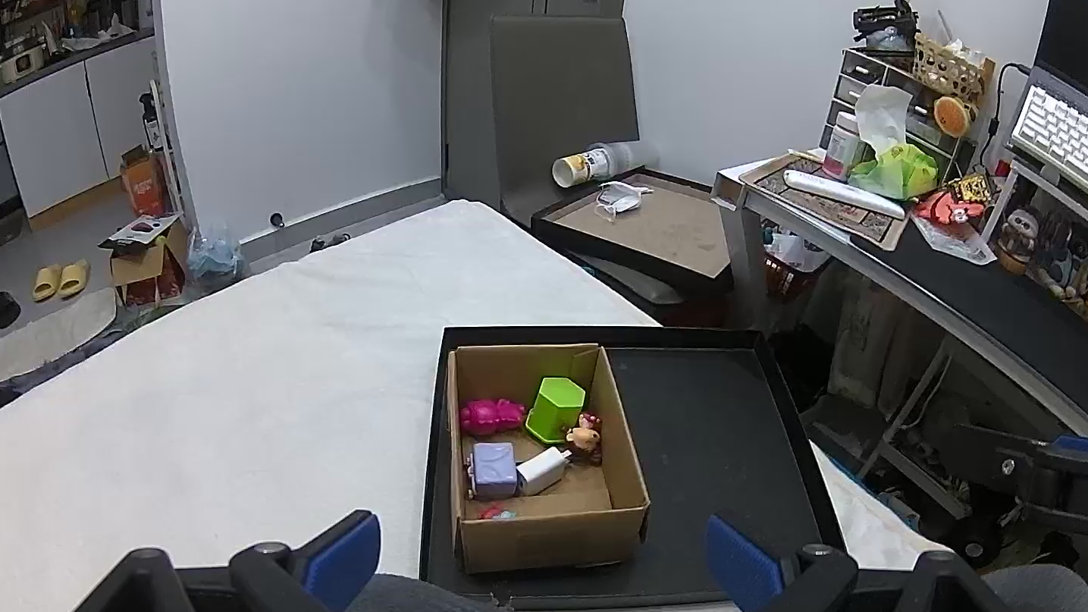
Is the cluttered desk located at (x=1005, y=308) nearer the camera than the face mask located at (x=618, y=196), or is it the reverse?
The cluttered desk
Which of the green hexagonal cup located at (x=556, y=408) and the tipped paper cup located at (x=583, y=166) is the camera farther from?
The tipped paper cup
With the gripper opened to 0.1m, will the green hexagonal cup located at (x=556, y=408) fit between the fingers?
Yes
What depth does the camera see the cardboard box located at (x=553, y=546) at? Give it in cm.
45.6cm
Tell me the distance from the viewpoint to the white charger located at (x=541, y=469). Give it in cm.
53.1cm
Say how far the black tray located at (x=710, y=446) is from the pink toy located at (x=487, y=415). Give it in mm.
250mm
